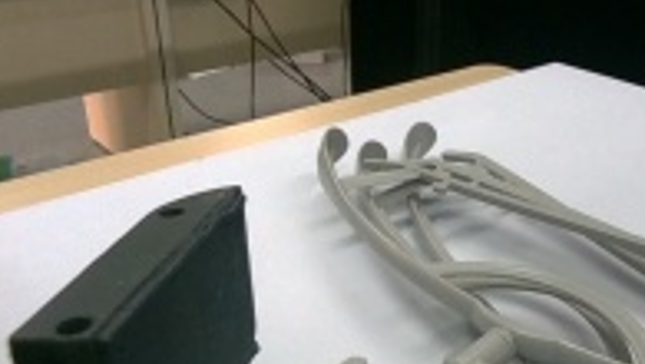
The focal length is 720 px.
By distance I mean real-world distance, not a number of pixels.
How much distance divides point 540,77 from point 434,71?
93.0cm

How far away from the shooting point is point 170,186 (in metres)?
0.496

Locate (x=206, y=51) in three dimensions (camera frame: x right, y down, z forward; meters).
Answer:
(-0.277, -0.326, 1.876)

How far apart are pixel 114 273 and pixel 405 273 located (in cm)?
29.1

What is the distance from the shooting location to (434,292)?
34.3 centimetres

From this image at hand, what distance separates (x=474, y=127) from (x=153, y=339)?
20.15 inches

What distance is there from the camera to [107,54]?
5.830 feet

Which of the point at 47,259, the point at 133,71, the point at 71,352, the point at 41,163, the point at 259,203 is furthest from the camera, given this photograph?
the point at 41,163

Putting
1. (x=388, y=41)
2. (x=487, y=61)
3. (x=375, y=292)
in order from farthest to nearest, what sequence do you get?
(x=388, y=41) → (x=487, y=61) → (x=375, y=292)

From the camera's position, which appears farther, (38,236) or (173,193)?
(173,193)

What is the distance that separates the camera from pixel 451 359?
0.302 m

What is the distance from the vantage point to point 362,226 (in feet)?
1.315

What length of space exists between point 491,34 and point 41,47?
3.206ft

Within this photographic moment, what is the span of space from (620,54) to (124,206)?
3.256ft

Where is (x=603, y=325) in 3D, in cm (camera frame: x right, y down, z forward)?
(12.9, 6.7, 31.4)

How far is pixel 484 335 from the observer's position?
307 mm

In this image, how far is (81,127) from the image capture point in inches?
97.10

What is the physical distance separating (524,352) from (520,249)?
102 mm

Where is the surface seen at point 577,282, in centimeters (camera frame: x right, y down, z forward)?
(12.5, 5.0, 33.7)

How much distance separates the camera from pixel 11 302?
0.384 meters

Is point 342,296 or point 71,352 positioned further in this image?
point 342,296

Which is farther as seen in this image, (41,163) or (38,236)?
(41,163)

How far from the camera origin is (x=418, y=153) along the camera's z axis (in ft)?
1.610
